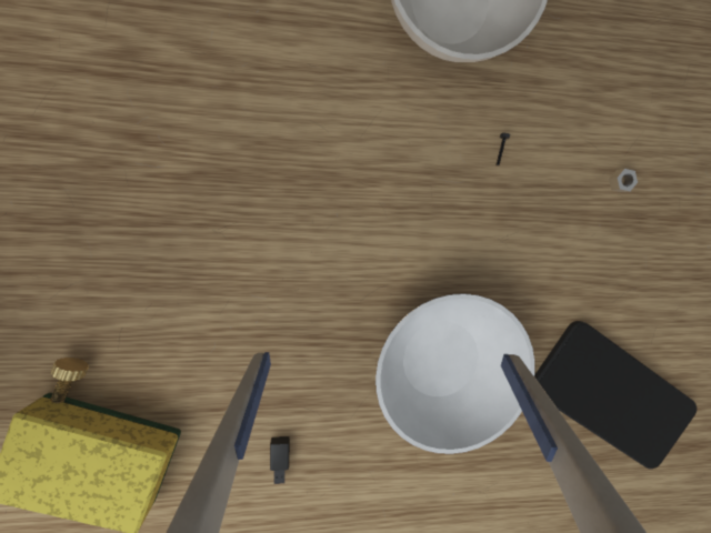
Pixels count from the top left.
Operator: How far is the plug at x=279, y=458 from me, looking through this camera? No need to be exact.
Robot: roughly 27 centimetres
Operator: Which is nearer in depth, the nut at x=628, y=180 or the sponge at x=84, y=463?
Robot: the sponge
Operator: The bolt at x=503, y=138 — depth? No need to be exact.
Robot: roughly 27 centimetres
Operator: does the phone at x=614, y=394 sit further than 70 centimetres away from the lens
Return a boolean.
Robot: false
